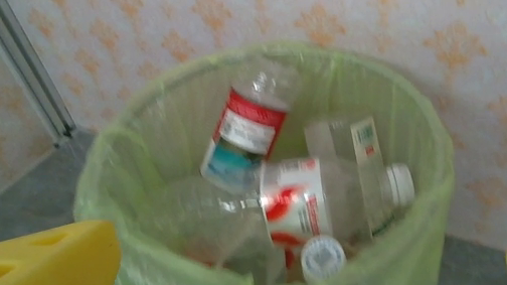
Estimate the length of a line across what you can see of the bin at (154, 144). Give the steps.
Real span ~ 25.1 cm
Opposite edges: (77, 189), (452, 189)
Span in the image = 452 - 77 = 375 px
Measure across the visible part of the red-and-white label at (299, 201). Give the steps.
Real span ~ 4.8 cm
Opposite edges: (263, 209), (324, 197)
Span in the image = sqrt((324 - 263)**2 + (209 - 197)**2) = 62 px
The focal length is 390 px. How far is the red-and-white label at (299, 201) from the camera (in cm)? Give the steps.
Distance from the camera = focal length * real span / span in the image = 390 * 4.8 / 62 = 30.2 cm
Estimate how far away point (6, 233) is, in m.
0.581
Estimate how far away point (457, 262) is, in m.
0.499
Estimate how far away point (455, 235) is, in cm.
52.9
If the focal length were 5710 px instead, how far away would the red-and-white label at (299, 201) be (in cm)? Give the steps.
Distance from the camera = focal length * real span / span in the image = 5710 * 4.8 / 62 = 442.1 cm
